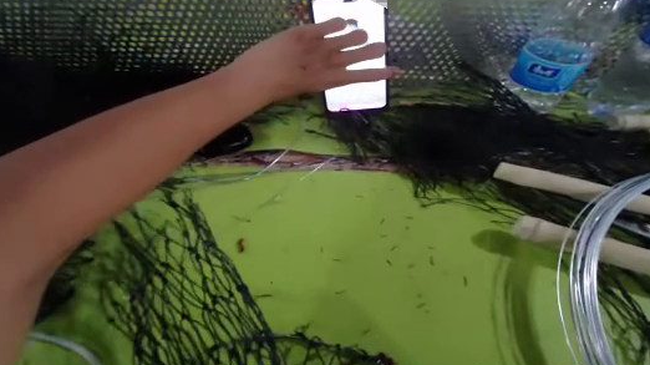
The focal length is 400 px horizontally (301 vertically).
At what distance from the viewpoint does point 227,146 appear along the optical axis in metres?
0.44

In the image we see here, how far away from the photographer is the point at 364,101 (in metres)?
0.46

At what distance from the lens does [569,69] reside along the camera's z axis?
0.38 m

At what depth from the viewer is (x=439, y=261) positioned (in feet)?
1.06

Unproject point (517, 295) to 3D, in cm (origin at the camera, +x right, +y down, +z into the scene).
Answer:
(14.6, 11.2, 29.9)

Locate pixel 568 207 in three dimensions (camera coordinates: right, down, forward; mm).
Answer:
(221, 29, 353)

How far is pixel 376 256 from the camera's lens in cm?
32.7

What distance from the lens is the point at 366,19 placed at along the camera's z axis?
1.263 ft

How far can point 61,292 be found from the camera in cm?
31.0

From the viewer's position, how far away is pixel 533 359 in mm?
264

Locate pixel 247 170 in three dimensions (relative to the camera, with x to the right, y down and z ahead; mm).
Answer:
(-80, -18, 418)

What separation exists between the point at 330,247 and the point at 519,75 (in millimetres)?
306

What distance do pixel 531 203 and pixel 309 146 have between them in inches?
9.10

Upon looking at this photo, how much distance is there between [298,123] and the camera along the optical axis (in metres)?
0.45

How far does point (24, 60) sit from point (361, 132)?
202.0cm
